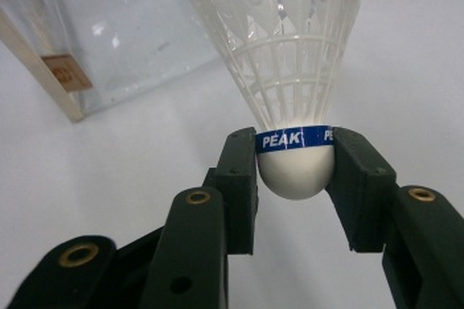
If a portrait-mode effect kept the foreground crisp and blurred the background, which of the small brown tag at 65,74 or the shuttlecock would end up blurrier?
the small brown tag
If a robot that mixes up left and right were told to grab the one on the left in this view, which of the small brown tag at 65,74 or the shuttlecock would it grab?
the shuttlecock
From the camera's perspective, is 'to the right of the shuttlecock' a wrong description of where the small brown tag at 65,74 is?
yes
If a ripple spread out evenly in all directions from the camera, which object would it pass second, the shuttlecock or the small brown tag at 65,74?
the small brown tag
